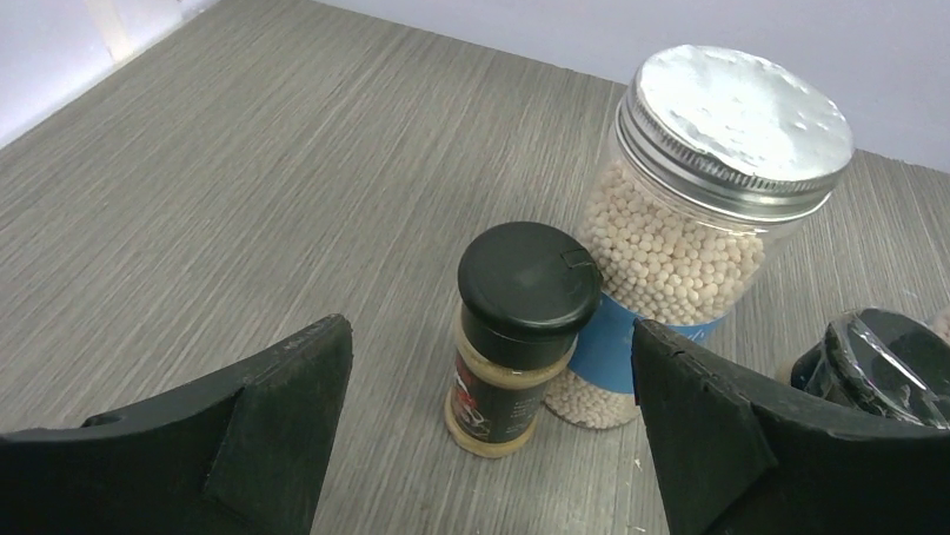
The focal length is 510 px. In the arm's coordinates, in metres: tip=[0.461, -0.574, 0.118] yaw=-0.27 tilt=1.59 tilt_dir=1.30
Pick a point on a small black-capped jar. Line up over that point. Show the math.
Small black-capped jar: pixel (529, 275)
Spot straight below the gripper: (490, 327)
Gap right in the image ≈ 0.010 m
Gap up in the image ≈ 0.007 m
Image right, in the arm's axes = (cos(yaw), sin(yaw)) = (cos(-0.27), sin(-0.27)) = (0.964, -0.267)
Image up, in the arm's axes = (-sin(yaw), cos(yaw)) = (0.267, 0.964)
Move = gap right × image right + gap up × image up = 0.010 × (0.964, -0.267) + 0.007 × (0.267, 0.964) = (0.012, 0.004) m
New position = tip + move = (0.461, -0.574) + (0.012, 0.004) = (0.473, -0.570) m
Distance to move = √(0.012² + 0.004²) = 0.013 m
Lined up before moving (within 0.02 m)? 0.013 < 0.02, so yes
